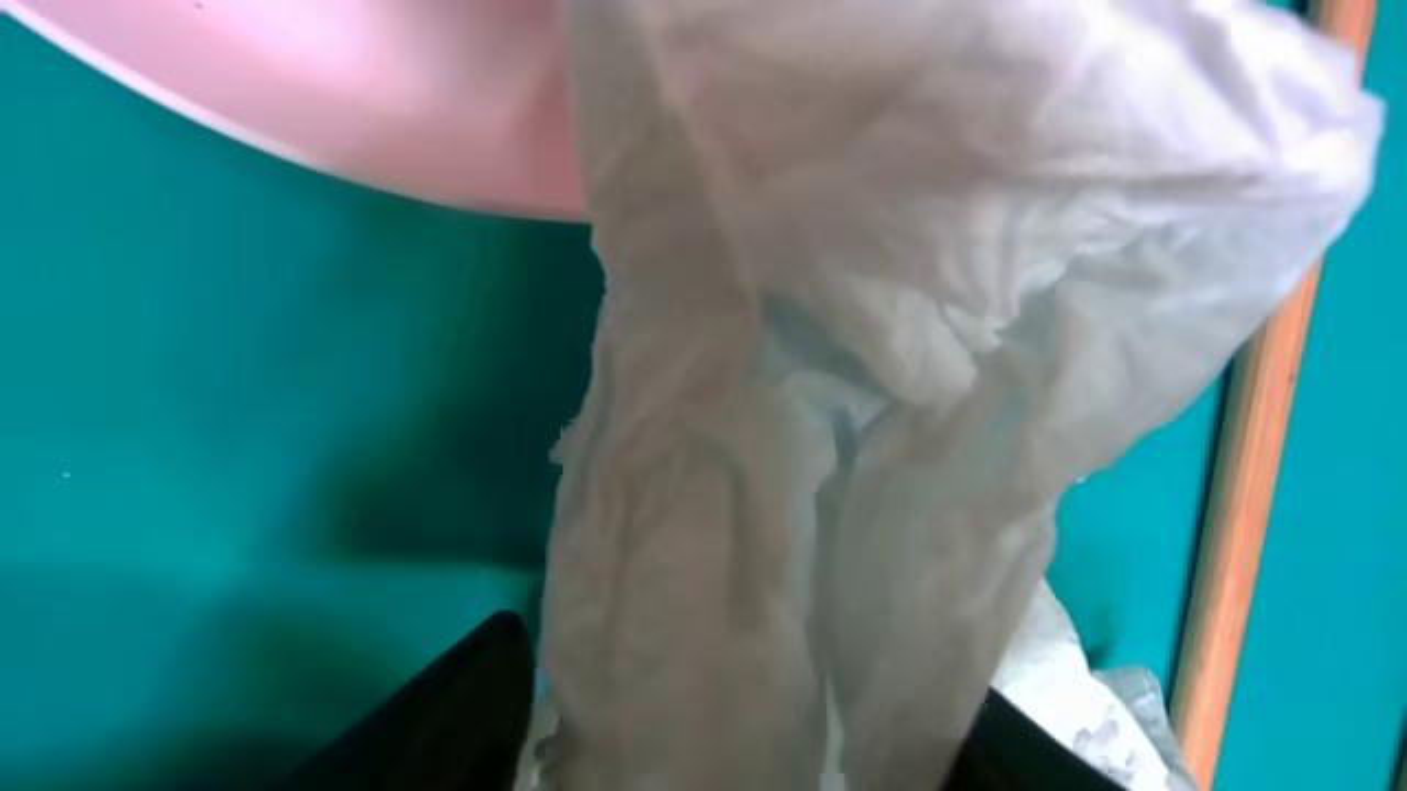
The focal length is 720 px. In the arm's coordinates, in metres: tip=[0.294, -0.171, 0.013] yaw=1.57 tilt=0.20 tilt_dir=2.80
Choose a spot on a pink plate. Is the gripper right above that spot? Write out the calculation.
Pink plate: pixel (403, 91)
Spot straight below the gripper: (698, 649)
Error right in the picture ~ -0.034 m
Error up in the picture ~ 0.069 m
Picture right, in the arm's axes = (cos(yaw), sin(yaw)) = (cos(1.57), sin(1.57)) = (0.001, 1.000)
Picture up, in the arm's axes = (-sin(yaw), cos(yaw)) = (-1.000, 0.001)
Move = error right * picture right + error up * picture up = -0.034 * (0.001, 1.000) + 0.069 * (-1.000, 0.001) = (-0.069, -0.034) m
Goal = tip + move = (0.294, -0.171) + (-0.069, -0.034) = (0.225, -0.205) m
Length of the move = sqrt((-0.069)**2 + (-0.034)**2) = 0.077 m
Lined up (within 0.02 m)? 0.077 >= 0.02, so no
